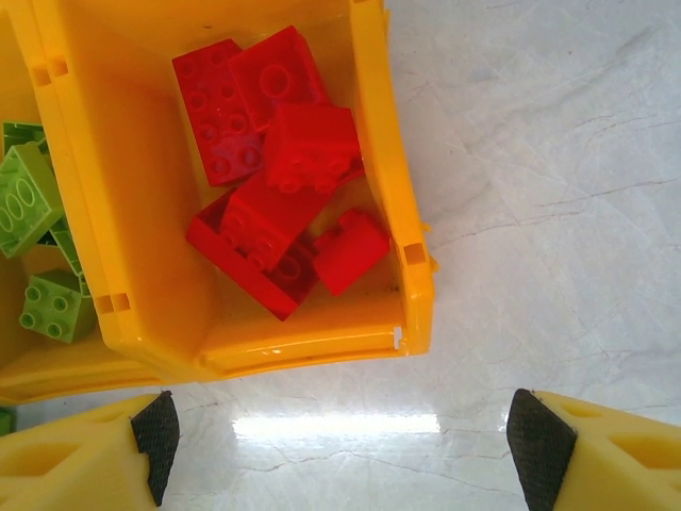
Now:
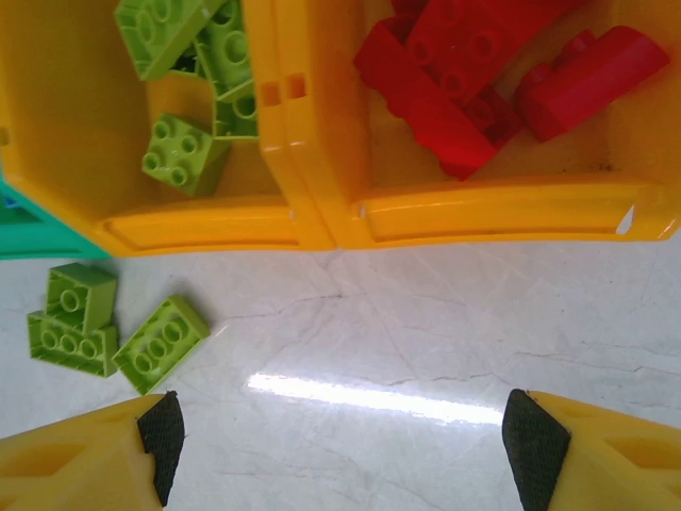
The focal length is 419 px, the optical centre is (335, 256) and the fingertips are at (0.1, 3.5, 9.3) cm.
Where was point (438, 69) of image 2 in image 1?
[245, 251]
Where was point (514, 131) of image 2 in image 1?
[315, 281]
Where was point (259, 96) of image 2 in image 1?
[97, 305]
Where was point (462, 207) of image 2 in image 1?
[278, 349]
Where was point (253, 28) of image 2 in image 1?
[84, 258]
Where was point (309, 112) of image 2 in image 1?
[134, 319]
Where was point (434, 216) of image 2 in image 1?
[260, 356]
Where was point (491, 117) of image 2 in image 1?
[297, 271]
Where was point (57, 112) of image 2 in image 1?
out of view
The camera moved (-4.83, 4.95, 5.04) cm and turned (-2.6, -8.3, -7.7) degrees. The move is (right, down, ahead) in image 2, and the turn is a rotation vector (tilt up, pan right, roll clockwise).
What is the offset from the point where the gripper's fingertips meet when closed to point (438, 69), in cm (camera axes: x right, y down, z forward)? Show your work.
Match in image 1: (245, 251)
Lens distortion: small
Corrected for the turn = (245, 251) rotated by (2.6, 8.3, 7.7) degrees = (309, 224)
Disparity in y = 224 - 69 = 155 px
Pixels from centre = 224 - 256 = -32 px
Depth = (focal length * move down - pixels from centre * move ahead) / disparity = (419 * 4.95 - (-32) * 5.04) / 155 = (2074.05 - (-161.28)) / 155 = 2235.33 / 155 = 14.4 cm
Right of the camera = (x - centre x) * depth / focal length = (438 - 335) * 14.4 / 419 = 3.5 cm
Down from the camera = (y - centre y) * depth / focal length = (69 - 256) * 14.4 / 419 = -6.4 cm
Offset = (right, down, depth) - fingertips = (3.5, -6.4, 14.4) - (0.1, 3.5, 9.3) = (3.4, -9.9, 5.1) cm
Would closing now pinch that exact spot? no
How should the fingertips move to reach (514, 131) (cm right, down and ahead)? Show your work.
Match in image 1: (315, 281)
Lens distortion: small
Corrected for the turn = (315, 281) rotated by (2.6, 8.3, 7.7) degrees = (374, 263)
Disparity in x = 374 - 514 = -140 px
Pixels from centre = 374 - 335 = 39 px
Depth = (focal length * move right - pixels from centre * move ahead) / disparity = (419 * (-4.83) - 39 * 5.04) / (-140) = (-2023.77 - 196.56) / (-140) = -2220.33 / (-140) = 15.9 cm
Right of the camera = (x - centre x) * depth / focal length = (514 - 335) * 15.9 / 419 = 6.8 cm
Down from the camera = (y - centre y) * depth / focal length = (131 - 256) * 15.9 / 419 = -4.7 cm
Offset = (right, down, depth) - fingertips = (6.8, -4.7, 15.9) - (0.1, 3.5, 9.3) = (6.7, -8.2, 6.6) cm
Would closing now pinch that exact spot? no
